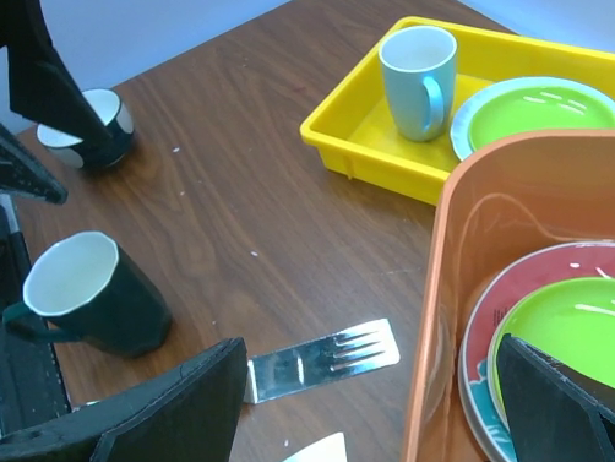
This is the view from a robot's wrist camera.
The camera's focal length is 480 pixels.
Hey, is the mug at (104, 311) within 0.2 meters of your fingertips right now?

no

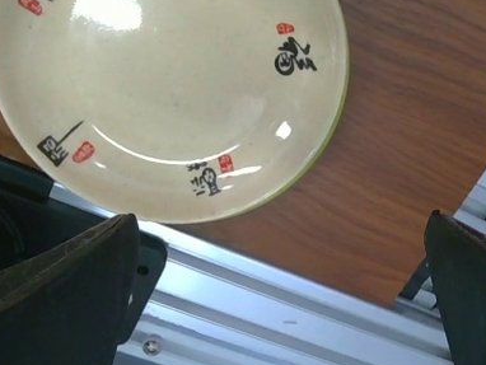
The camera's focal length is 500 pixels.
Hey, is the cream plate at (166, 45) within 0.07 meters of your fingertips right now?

no

